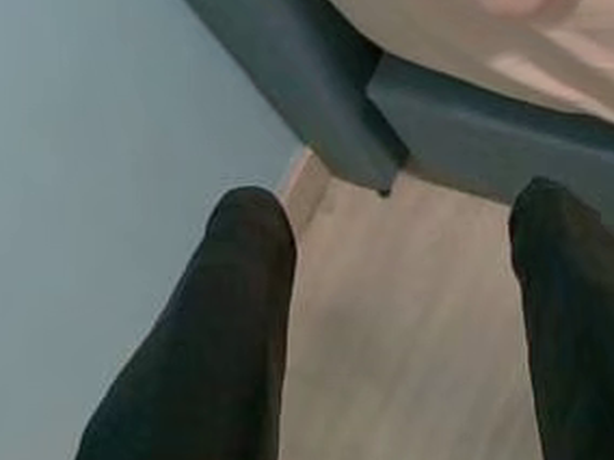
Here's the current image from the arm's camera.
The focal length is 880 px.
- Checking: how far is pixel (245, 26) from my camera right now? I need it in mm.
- 730 millimeters
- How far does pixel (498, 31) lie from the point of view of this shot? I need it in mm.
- 553 millimeters
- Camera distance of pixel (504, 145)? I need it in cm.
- 71.3 centimeters
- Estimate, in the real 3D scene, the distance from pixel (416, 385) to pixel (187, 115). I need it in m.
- 0.364 meters
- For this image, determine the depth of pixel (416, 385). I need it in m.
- 0.925 meters
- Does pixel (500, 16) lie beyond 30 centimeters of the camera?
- yes
